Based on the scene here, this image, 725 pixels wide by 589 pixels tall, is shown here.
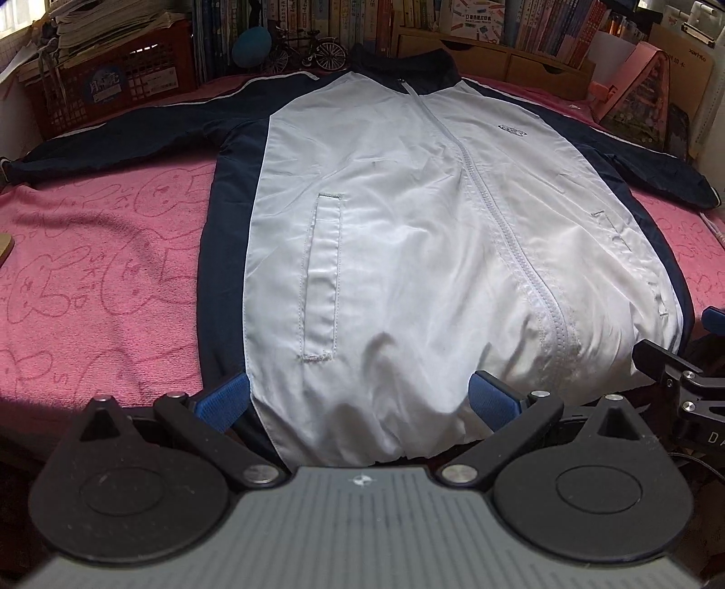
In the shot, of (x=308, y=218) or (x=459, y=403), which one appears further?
(x=308, y=218)

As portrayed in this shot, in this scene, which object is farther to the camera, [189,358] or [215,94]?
[215,94]

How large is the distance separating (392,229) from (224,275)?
107mm

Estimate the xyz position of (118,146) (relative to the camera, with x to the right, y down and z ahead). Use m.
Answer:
(-0.298, -0.180, 0.305)

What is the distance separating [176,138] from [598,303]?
396mm

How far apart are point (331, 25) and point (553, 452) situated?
0.684 meters

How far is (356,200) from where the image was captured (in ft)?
0.756

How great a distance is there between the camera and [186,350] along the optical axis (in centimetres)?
16.7

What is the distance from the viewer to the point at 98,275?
19.4 centimetres

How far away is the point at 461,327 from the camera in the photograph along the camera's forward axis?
0.171 meters

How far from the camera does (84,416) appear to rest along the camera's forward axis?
0.216 ft

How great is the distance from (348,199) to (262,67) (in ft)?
1.443

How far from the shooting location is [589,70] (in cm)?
53.0

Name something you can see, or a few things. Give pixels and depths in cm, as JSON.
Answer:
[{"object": "small model bicycle", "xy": [313, 50], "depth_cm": 48.7}, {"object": "blue ball", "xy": [251, 43], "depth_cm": 42.3}, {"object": "pink towel", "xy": [91, 271], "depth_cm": 19.6}, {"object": "stitched pocket", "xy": [324, 276], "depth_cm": 17.5}, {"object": "red crate", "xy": [122, 86], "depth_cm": 40.6}]

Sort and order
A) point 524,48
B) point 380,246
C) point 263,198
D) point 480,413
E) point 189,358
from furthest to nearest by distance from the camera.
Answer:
point 524,48, point 263,198, point 380,246, point 189,358, point 480,413

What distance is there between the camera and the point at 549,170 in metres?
0.310

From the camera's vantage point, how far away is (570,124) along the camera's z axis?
15.98 inches

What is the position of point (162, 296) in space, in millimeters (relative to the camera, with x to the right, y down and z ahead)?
(-125, 2, 187)
